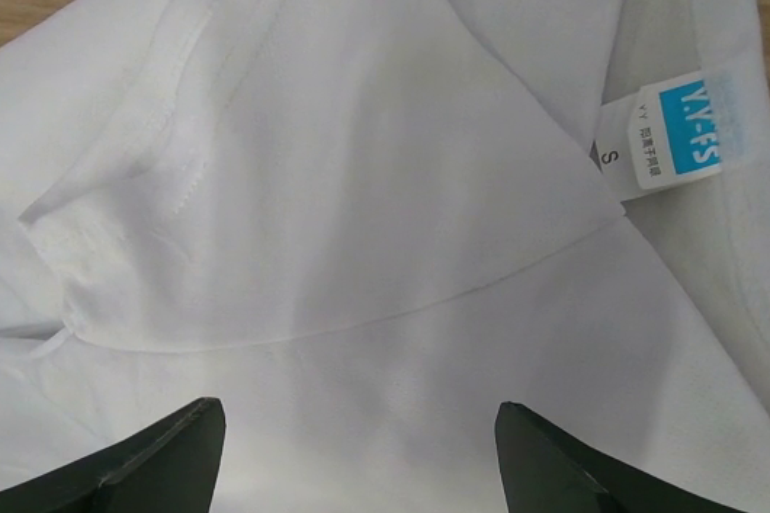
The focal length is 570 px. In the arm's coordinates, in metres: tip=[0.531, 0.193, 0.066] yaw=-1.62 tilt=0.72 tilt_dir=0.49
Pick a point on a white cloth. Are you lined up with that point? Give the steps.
White cloth: at (324, 212)
Going straight down, the gripper lands at: (413, 364)
Offset right in the image ≈ -0.031 m
Offset up in the image ≈ 0.049 m
Image right, in the arm's axes = (cos(yaw), sin(yaw)) = (cos(-1.62), sin(-1.62)) = (-0.049, -0.999)
Image up, in the arm's axes = (-sin(yaw), cos(yaw)) = (0.999, -0.049)
Move = offset right × image right + offset up × image up = -0.031 × (-0.049, -0.999) + 0.049 × (0.999, -0.049) = (0.050, 0.029) m
Goal = tip + move = (0.531, 0.193) + (0.050, 0.029) = (0.581, 0.222) m
Length of the move = √(0.050² + 0.029²) = 0.058 m
Lined up (within 0.02 m)? 0.058 ≥ 0.02, so no
